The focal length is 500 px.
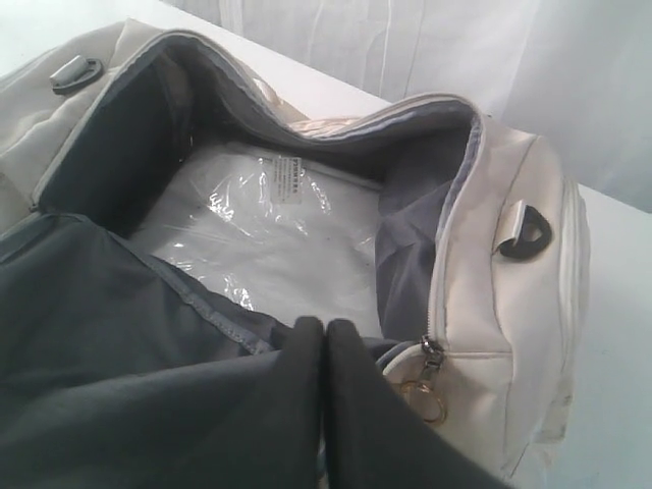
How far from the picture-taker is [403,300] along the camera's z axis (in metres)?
0.342

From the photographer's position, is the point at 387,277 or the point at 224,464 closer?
the point at 224,464

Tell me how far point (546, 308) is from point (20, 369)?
339 mm

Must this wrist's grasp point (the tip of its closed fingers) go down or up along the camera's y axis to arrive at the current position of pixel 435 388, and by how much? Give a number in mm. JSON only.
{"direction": "down", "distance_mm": 65}

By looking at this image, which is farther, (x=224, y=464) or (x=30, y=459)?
(x=30, y=459)

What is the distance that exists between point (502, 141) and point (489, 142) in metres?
0.017

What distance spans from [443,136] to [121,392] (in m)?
0.310

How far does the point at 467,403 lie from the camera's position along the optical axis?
28.1 cm

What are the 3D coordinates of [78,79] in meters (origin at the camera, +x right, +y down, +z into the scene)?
(-0.195, -0.114, 0.403)

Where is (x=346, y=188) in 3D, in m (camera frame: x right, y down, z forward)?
(0.022, -0.034, 0.504)

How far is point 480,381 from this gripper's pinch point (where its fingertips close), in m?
0.181

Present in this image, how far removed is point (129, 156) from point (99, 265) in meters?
0.138

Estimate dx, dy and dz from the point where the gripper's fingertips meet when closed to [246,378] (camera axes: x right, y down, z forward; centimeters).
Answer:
(-4.7, 6.1, 18.2)

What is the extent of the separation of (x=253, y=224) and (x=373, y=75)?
517mm

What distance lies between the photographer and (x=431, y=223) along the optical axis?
1.176ft

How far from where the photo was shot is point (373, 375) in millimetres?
90

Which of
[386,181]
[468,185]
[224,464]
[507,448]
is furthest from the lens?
[386,181]

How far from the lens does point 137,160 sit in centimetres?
47.8

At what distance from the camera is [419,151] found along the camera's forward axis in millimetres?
438

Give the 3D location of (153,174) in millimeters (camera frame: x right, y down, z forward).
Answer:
(-174, -49, 510)

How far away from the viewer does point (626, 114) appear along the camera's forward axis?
2.228 ft

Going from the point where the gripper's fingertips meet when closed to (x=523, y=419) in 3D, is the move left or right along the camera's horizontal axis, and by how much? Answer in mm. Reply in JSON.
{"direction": "right", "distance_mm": 110}

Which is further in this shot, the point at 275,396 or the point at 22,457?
the point at 22,457

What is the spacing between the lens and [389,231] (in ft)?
1.261

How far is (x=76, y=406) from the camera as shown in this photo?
31.4 cm

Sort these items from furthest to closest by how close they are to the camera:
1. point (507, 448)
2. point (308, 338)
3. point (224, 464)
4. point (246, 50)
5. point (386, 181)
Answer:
point (246, 50) → point (386, 181) → point (507, 448) → point (308, 338) → point (224, 464)

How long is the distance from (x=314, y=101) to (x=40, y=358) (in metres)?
0.547
